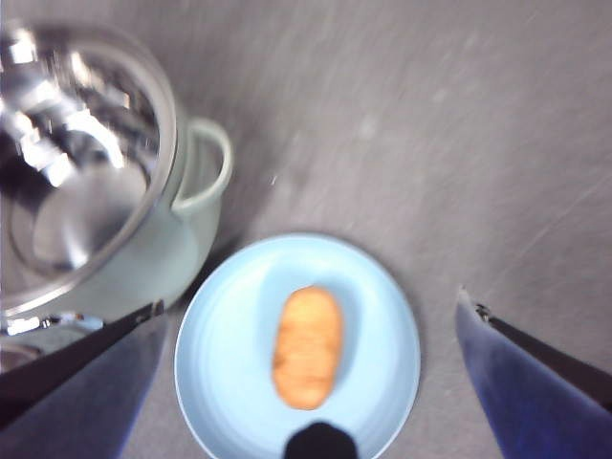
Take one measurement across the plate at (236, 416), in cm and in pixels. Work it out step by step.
Physical span ≈ 16.4 cm
Opposite edges: (296, 234), (296, 431)
Span in pixels = 431 - 234 = 197 px
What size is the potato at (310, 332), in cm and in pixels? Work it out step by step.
Physical span ≈ 9.1 cm
Opposite edges: (299, 408), (318, 286)
Span in pixels = sqrt((318 - 299)^2 + (408 - 286)^2) = 123 px
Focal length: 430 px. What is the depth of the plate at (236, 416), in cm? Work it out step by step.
Distance from the camera = focal length * physical span / span in pixels = 430 * 16.4 / 197 = 35.8 cm
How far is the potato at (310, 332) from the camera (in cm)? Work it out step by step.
Distance from the camera = focal length * physical span / span in pixels = 430 * 9.1 / 123 = 31.8 cm
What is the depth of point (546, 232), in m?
0.403
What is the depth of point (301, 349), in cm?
32.1
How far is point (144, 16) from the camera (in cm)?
53.4
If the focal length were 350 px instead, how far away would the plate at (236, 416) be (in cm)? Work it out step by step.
Distance from the camera = focal length * physical span / span in pixels = 350 * 16.4 / 197 = 29.1 cm
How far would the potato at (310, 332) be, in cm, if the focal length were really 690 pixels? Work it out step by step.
Distance from the camera = focal length * physical span / span in pixels = 690 * 9.1 / 123 = 51.0 cm
